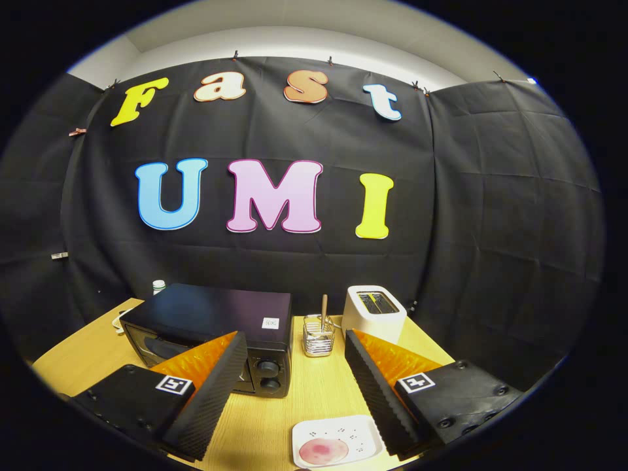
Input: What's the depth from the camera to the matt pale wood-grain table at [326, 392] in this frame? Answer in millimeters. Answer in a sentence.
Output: The camera sees the matt pale wood-grain table at [326, 392] at a depth of 339 millimeters.
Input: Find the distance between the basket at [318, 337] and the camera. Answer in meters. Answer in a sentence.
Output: Measured from the camera, the basket at [318, 337] is 0.507 meters away.
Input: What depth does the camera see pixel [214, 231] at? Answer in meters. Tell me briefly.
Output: Pixel [214, 231] appears at a camera distance of 0.761 meters.
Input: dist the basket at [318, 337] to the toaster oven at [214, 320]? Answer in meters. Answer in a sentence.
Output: The real-world distance between the basket at [318, 337] and the toaster oven at [214, 320] is approximately 0.296 meters.
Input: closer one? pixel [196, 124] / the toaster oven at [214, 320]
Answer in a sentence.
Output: The nearer to the camera, of pixel [196, 124] and the toaster oven at [214, 320], is the toaster oven at [214, 320].
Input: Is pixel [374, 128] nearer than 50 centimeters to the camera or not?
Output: nope
